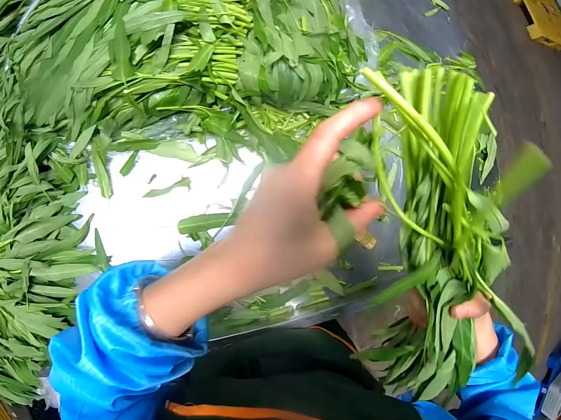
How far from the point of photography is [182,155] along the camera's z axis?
438 mm

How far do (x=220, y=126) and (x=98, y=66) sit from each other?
200 millimetres

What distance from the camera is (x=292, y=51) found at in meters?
0.349

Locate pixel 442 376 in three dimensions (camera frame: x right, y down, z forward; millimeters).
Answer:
(164, 165, 231)

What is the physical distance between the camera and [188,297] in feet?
0.638

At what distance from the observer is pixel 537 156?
5.081 ft

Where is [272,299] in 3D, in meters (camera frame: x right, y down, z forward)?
(-0.014, 0.151, 0.485)

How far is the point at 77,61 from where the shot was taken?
11.94 inches

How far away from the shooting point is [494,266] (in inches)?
8.39

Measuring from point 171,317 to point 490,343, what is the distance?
0.358 metres

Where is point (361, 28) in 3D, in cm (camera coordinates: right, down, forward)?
(14.7, -34.9, 47.1)

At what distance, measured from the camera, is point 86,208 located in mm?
422

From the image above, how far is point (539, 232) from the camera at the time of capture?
63.38 inches

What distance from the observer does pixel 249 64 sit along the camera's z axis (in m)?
0.367

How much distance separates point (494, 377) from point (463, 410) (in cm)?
7.0
